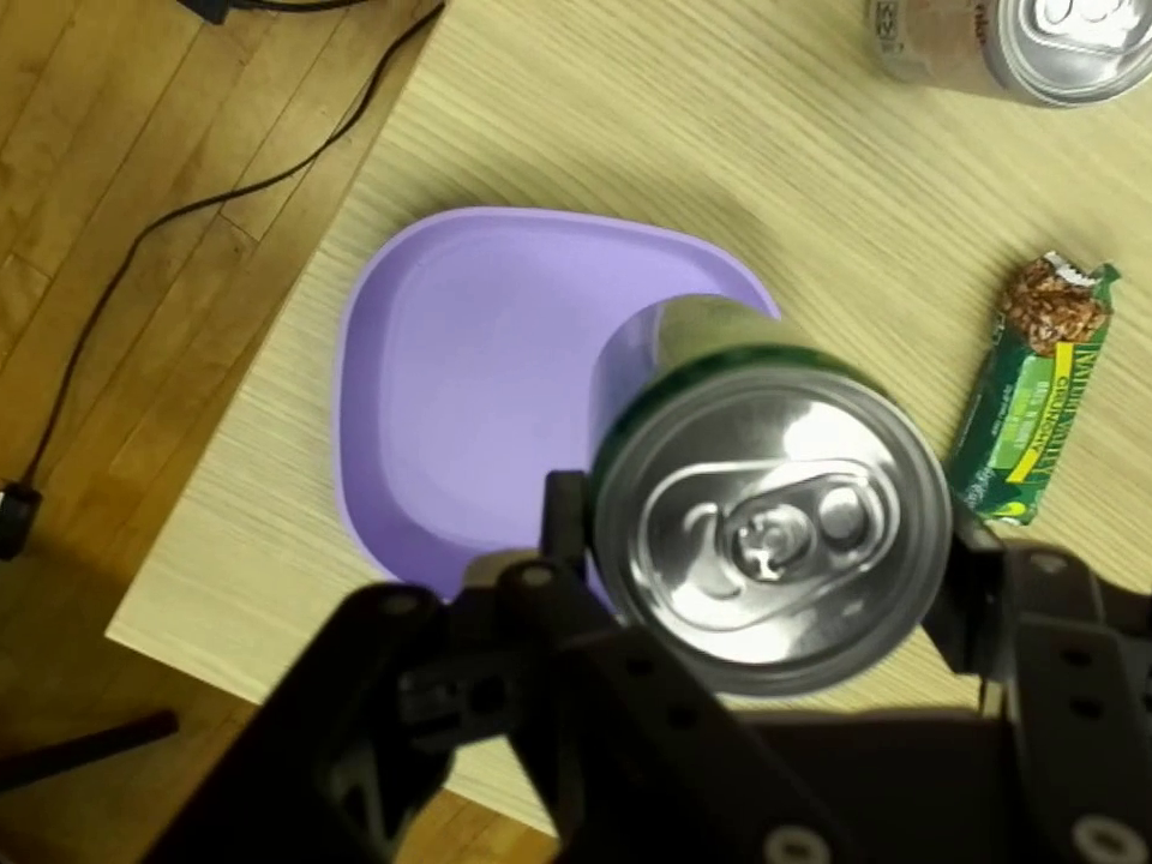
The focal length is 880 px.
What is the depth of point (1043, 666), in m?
0.094
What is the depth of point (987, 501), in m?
0.388
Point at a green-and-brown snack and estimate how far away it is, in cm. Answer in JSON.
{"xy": [1057, 304], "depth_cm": 35.2}
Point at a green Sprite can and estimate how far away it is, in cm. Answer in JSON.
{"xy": [769, 490], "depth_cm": 12.8}
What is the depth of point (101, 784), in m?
1.484
